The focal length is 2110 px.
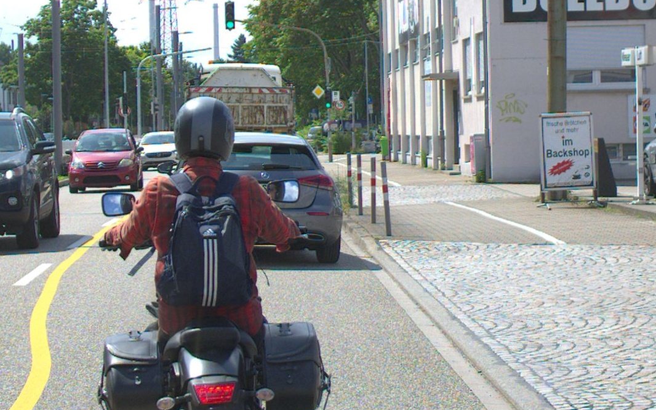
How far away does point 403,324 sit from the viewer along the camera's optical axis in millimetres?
16180

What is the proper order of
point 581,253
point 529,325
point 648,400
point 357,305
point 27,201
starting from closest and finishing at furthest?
point 648,400 < point 529,325 < point 357,305 < point 581,253 < point 27,201

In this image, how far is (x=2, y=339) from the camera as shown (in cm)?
1488

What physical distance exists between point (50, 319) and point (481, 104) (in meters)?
40.1

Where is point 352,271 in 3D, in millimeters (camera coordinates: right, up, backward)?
(258, -680, -21599)

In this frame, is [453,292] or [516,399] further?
[453,292]

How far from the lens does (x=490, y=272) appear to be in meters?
21.1

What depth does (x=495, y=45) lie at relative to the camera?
172 feet

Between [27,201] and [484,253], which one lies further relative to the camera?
[27,201]

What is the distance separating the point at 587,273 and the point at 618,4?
2944 centimetres

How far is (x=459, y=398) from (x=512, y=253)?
11.7 metres

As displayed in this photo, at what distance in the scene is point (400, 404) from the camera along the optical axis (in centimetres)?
1174

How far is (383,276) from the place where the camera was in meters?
21.0

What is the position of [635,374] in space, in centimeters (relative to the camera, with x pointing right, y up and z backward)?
(182, -100, -1256)

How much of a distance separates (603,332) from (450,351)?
118cm

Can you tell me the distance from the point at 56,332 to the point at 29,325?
0.21 metres

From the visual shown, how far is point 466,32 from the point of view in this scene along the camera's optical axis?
194 ft

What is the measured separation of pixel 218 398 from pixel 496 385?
552cm

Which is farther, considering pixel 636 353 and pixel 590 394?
pixel 636 353

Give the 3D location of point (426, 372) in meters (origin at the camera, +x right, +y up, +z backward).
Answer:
(0.61, -1.04, -13.25)

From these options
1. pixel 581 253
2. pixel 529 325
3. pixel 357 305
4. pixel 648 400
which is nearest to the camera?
pixel 648 400

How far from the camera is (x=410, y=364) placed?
44.8 feet

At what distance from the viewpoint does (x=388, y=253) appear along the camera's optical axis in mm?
24825
